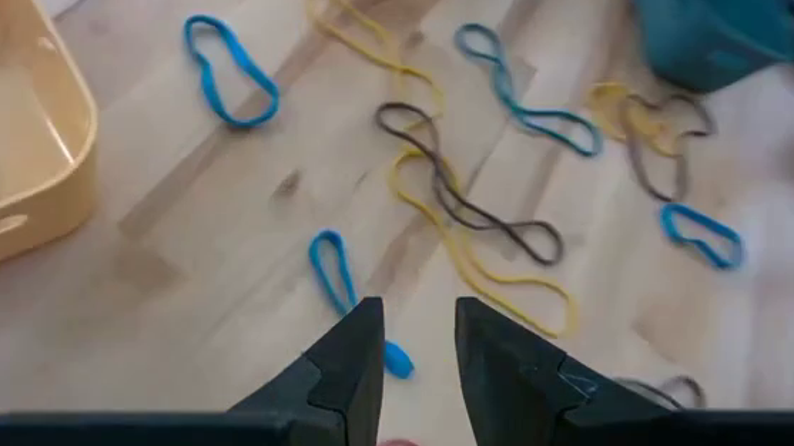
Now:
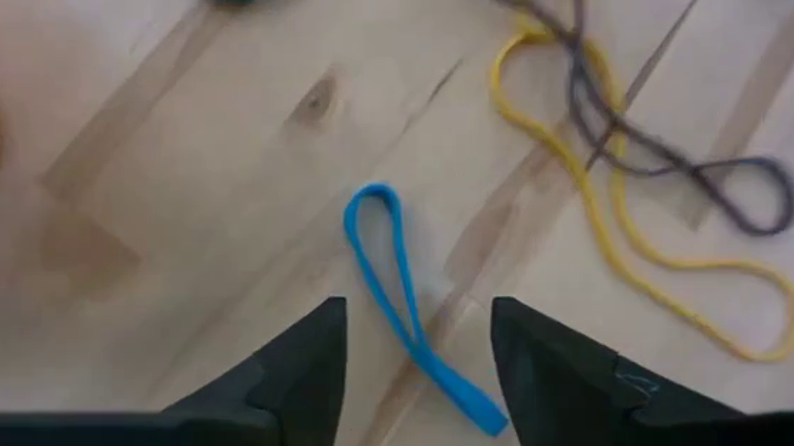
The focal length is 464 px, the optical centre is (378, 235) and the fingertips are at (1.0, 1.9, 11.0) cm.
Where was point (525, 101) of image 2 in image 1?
[410, 189]
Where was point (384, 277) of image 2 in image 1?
[334, 287]
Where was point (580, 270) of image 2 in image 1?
[449, 283]
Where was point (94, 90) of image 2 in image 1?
[153, 174]
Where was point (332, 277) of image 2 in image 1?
[301, 288]
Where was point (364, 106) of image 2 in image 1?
[318, 189]
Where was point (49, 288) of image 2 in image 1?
[121, 295]
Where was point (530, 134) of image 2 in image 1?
[415, 207]
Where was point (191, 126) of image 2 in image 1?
[213, 197]
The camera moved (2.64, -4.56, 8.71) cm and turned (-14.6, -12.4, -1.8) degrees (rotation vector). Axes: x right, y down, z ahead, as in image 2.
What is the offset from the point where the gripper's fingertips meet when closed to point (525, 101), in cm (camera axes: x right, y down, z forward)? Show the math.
Same point in image 1: (410, 189)
Lens distortion: small
With the camera's turn undone = (410, 189) rotated by (14.6, 12.4, 1.8) degrees = (524, 61)
Shift in y = 61 - 101 = -40 px
Pixels from centre = 61 - 235 = -174 px
Depth = (focal length × move down - pixels from centre × move ahead) / shift = (464 × (-4.56) - (-174) × 8.71) / (-40) = (-2115.84 - (-1515.54)) / (-40) = -600.3 / (-40) = 15.0 cm
Right of the camera = (x - centre x) × depth / focal length = (525 - 378) × 15.0 / 464 = 4.8 cm
Down from the camera = (y - centre y) × depth / focal length = (101 - 235) × 15.0 / 464 = -4.3 cm
From the fingertips = (right, down, depth) - fingertips = (4.8, -4.3, 15.0) - (1.0, 1.9, 11.0) = (3.8, -6.2, 4.0) cm
Between the fingers? no
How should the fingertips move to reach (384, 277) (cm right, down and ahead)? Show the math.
Same point in image 1: (334, 287)
Lens distortion: small
With the camera's turn undone = (334, 287) rotated by (14.6, 12.4, 1.8) degrees = (436, 168)
Shift in y = 168 - 277 = -109 px
Pixels from centre = 168 - 235 = -67 px
Depth = (focal length × move down - pixels from centre × move ahead) / shift = (464 × (-4.56) - (-67) × 8.71) / (-109) = (-2115.84 - (-583.57)) / (-109) = -1532.27 / (-109) = 14.1 cm
Right of the camera = (x - centre x) × depth / focal length = (384 - 378) × 14.1 / 464 = 0.2 cm
Down from the camera = (y - centre y) × depth / focal length = (277 - 235) × 14.1 / 464 = 1.3 cm
From the fingertips = (right, down, depth) - fingertips = (0.2, 1.3, 14.1) - (1.0, 1.9, 11.0) = (-0.8, -0.6, 3.1) cm
Between the fingers? no
